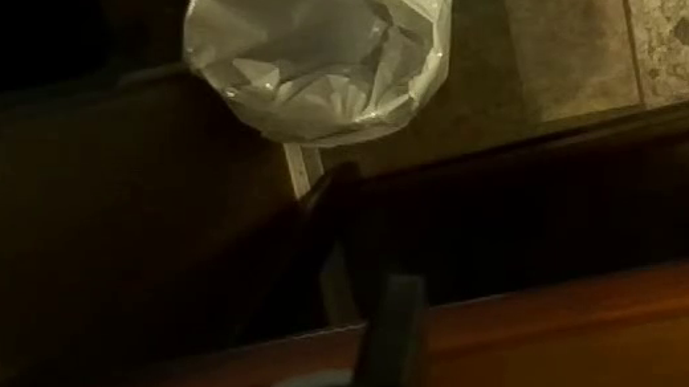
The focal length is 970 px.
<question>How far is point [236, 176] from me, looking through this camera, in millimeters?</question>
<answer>1086 mm</answer>
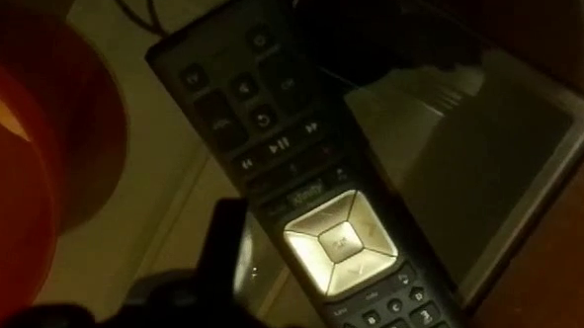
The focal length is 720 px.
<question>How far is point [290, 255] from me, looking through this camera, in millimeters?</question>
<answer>271 mm</answer>
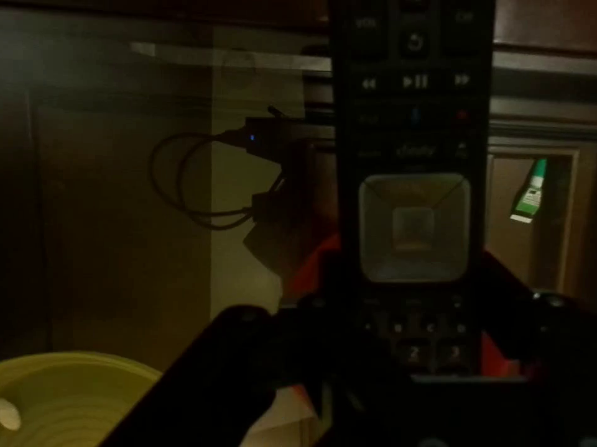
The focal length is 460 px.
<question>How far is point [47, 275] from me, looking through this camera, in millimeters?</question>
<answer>348 mm</answer>
